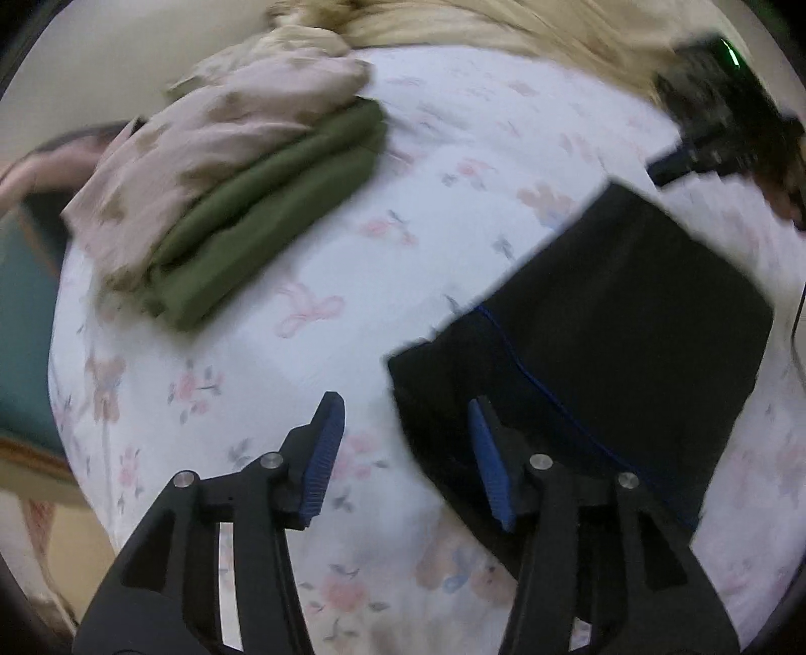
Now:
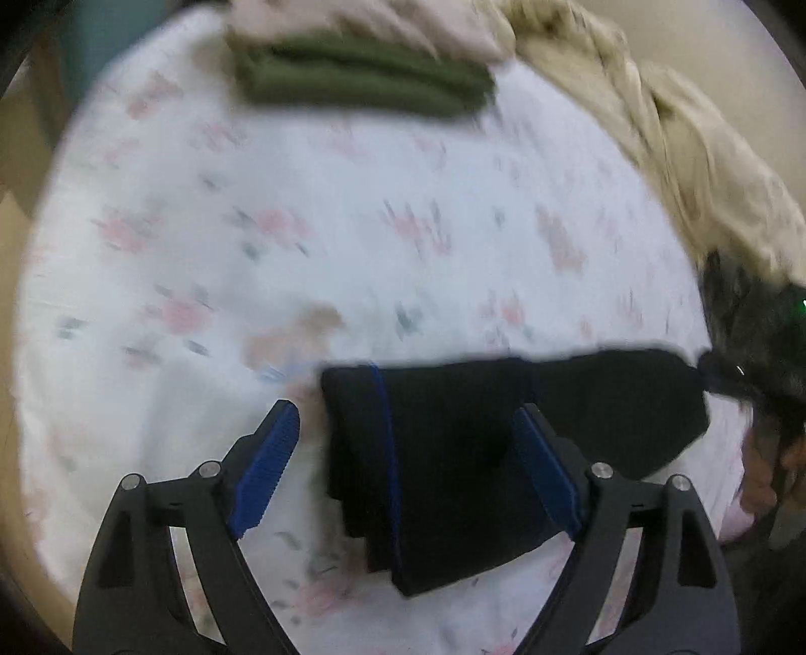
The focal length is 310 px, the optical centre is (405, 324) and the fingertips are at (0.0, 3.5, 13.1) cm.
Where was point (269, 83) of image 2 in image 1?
[187, 302]
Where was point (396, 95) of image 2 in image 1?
[308, 204]
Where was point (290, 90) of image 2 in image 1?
[213, 286]
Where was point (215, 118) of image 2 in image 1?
[174, 372]
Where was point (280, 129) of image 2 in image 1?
[238, 337]
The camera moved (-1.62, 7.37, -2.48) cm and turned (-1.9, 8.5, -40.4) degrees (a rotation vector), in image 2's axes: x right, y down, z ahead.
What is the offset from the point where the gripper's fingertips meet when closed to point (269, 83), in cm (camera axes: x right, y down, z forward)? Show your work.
In image 1: (187, 302)
Lens distortion: too large to triangulate
Depth ≈ 18.1 cm
Right of the camera ≈ -11.4 cm
Down from the camera ≈ -20.1 cm
From the fingertips = (right, down, depth) − fingertips = (-11.4, -20.1, 18.1) − (0.0, 3.5, 13.1) = (-11.4, -23.6, 5.0) cm
If I closed now, would that point be between the fingertips? no
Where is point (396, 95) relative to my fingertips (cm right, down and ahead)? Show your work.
In image 1: (308, 204)
Lens distortion: too large to triangulate
Depth ≈ 23.3 cm
Right of the camera ≈ -0.9 cm
Down from the camera ≈ -21.4 cm
From the fingertips = (right, down, depth) − fingertips = (-0.9, -21.4, 23.3) − (0.0, 3.5, 13.1) = (-0.9, -24.9, 10.2) cm
If I closed now, would that point be between the fingertips? no
